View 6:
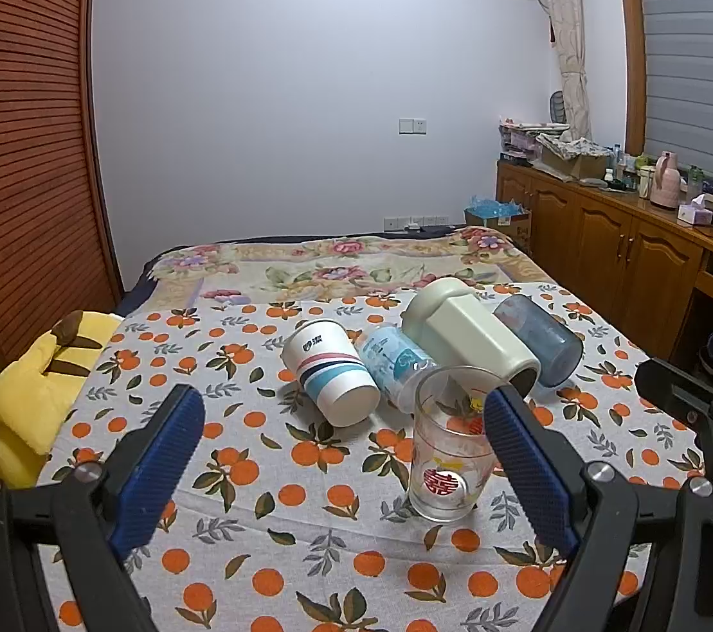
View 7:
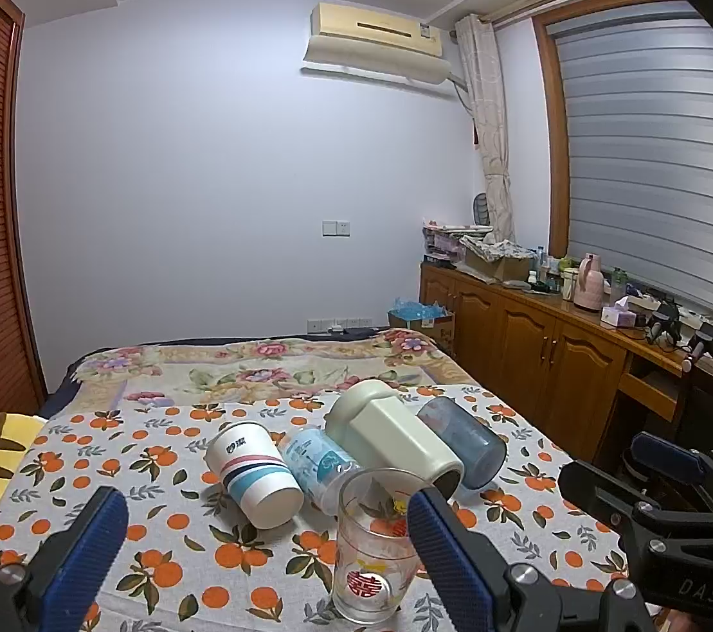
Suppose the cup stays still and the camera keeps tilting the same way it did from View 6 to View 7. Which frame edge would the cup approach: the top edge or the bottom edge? the bottom edge
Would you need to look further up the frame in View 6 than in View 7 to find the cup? yes
